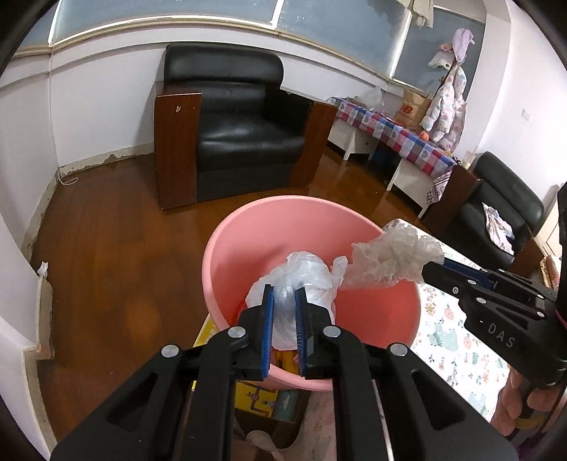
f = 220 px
I'm trying to figure out how much farther back point 357,101 is than point 318,57. Any idea?
A: 10.9 inches
B: 15.6 inches
B
At what distance from the camera does point 230,350 appear?
A: 2.6 inches
B: 5.3 inches
A
Point 358,153 vs point 176,216, which is nearer the lens?
A: point 176,216
B: point 358,153
A
